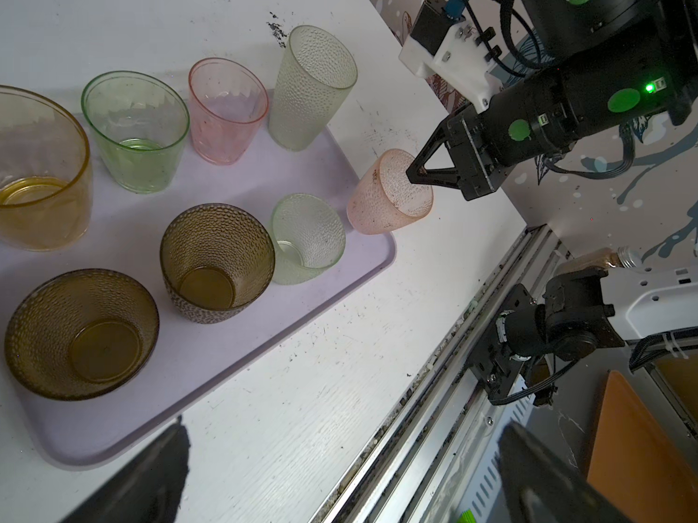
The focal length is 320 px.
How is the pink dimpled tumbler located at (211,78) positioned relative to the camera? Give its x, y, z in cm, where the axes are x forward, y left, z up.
(32.0, 13.3, 16.7)

